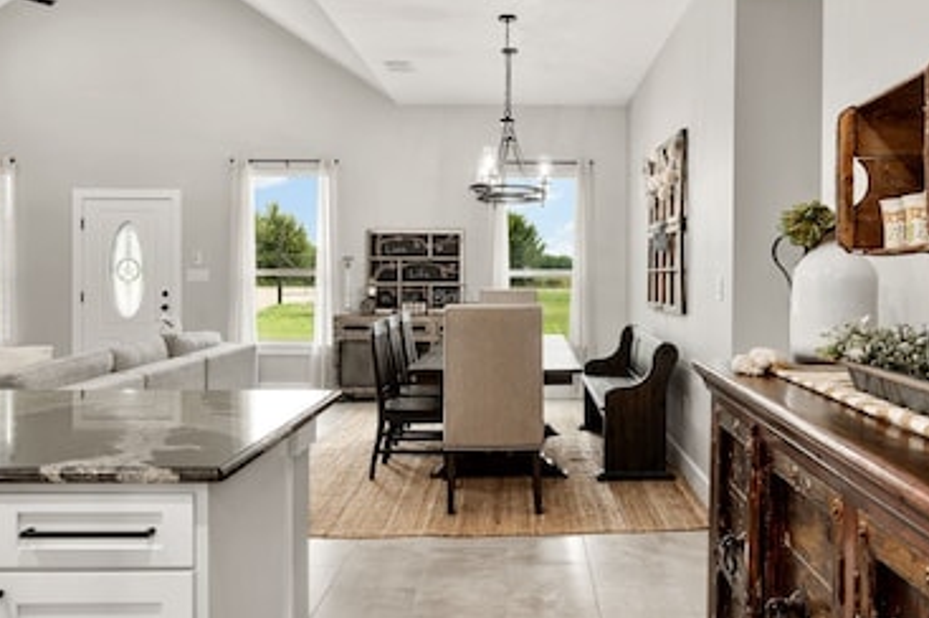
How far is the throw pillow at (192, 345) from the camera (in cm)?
574.6
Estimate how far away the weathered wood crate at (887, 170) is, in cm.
180.0
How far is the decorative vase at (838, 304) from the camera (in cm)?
214.3
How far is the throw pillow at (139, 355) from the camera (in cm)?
499.2
